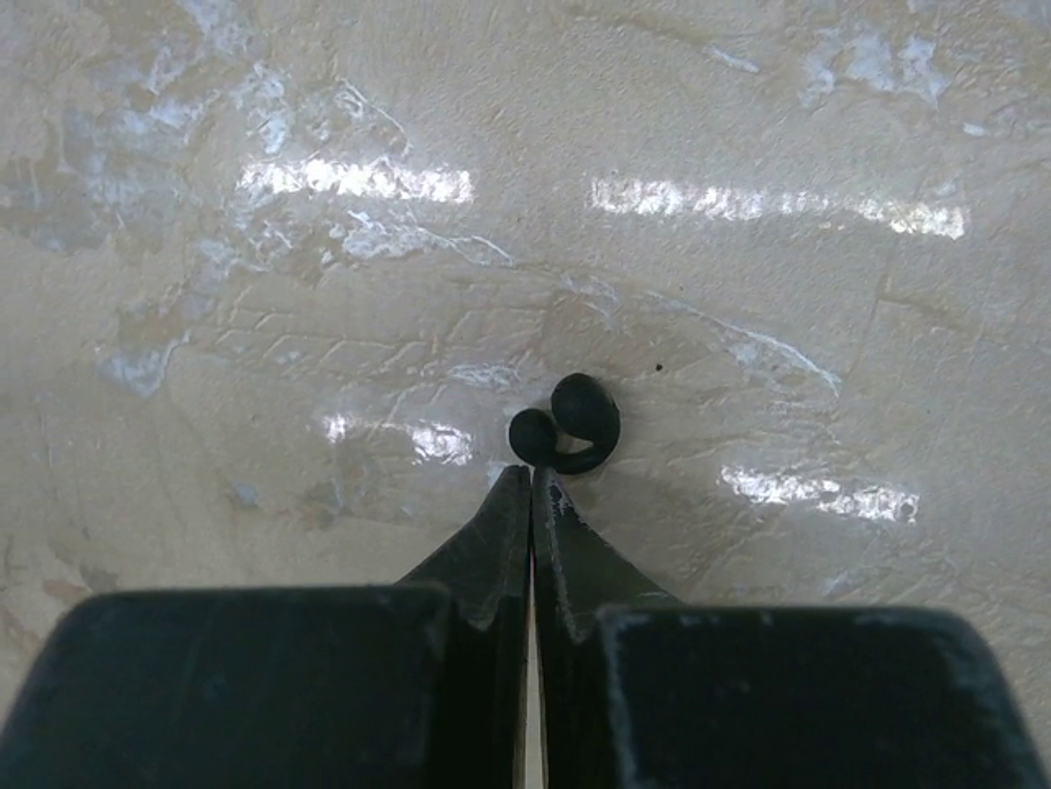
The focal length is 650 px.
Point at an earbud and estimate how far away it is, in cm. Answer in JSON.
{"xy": [585, 411], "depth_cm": 15.0}
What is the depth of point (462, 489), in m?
0.170
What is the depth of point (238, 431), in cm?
18.0
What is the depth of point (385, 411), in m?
0.171
